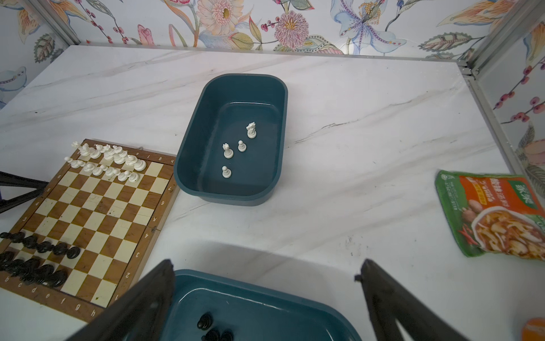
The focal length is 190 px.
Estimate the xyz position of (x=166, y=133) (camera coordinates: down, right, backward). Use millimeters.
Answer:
(-55, -212, -406)

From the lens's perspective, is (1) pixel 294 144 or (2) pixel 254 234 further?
(1) pixel 294 144

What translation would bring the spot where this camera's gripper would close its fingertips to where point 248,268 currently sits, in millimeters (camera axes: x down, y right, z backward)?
(95, -23, -180)

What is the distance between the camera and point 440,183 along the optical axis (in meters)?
0.309

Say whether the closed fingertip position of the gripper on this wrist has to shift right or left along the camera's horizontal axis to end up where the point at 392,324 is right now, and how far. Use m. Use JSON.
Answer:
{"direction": "right", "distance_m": 0.052}

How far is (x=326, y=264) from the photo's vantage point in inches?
10.64

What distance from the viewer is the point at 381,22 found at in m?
0.470

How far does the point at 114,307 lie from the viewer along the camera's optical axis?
0.064 meters

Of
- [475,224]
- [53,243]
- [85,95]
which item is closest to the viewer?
[475,224]

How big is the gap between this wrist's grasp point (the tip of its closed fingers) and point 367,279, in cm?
4.9

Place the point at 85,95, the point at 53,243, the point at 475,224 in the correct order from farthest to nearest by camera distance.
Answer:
the point at 85,95, the point at 53,243, the point at 475,224

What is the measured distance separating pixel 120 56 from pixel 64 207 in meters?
0.442

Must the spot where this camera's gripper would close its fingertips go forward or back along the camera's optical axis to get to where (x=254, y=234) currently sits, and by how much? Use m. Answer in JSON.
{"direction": "forward", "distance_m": 0.202}

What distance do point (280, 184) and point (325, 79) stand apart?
28.0 centimetres

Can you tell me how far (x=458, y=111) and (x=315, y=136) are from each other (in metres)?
0.295

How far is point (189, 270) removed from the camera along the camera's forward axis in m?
0.219

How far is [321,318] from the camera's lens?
0.234m

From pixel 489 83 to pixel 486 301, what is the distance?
0.468 metres

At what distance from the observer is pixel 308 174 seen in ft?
1.112

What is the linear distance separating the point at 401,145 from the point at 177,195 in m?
0.420

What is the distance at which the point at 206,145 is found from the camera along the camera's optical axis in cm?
37.0

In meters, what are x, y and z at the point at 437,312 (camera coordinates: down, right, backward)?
(0.177, 0.215, -0.238)

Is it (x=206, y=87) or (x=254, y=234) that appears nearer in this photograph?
(x=254, y=234)

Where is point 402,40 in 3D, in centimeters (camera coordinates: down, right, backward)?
(-28.9, 35.3, -48.8)

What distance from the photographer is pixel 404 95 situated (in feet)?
1.364

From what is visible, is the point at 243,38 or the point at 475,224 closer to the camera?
the point at 475,224

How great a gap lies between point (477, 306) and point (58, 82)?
3.126 ft
